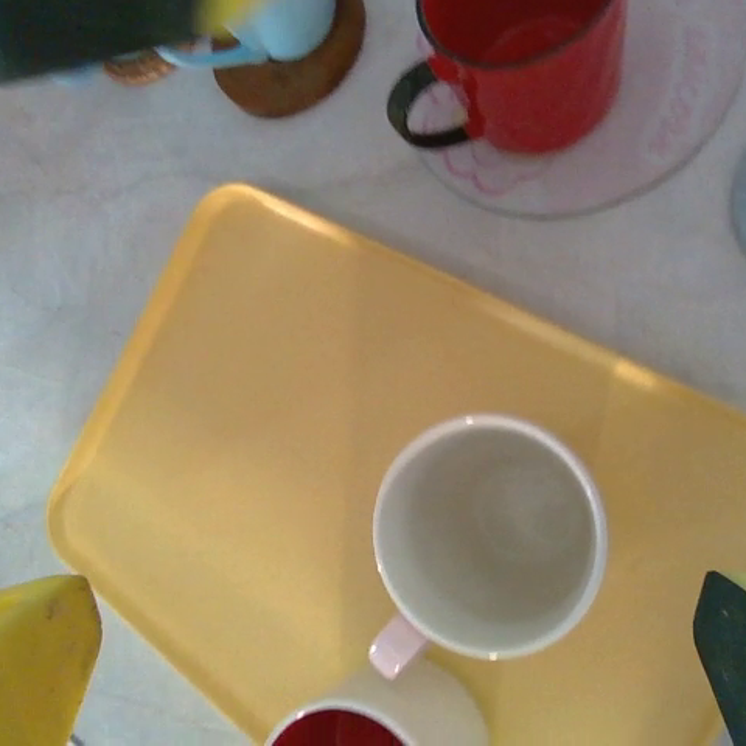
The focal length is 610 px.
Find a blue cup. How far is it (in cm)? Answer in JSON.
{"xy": [285, 31], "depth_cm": 35.5}
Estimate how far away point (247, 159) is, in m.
0.400
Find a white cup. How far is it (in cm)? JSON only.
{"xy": [488, 536], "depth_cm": 30.2}
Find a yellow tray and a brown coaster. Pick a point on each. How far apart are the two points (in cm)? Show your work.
Yellow tray: pixel (240, 403), depth ~ 37.1 cm
Brown coaster: pixel (292, 78), depth ~ 38.7 cm
Gap in the image plane ~ 20.8 cm
Depth gap = 38.7 - 37.1 = 1.6 cm
Total distance = sqrt(gap in the image plane**2 + depth gap**2) = sqrt(20.8**2 + 1.6**2) = 20.9 cm
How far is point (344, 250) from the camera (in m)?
0.360
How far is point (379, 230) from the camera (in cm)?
35.7
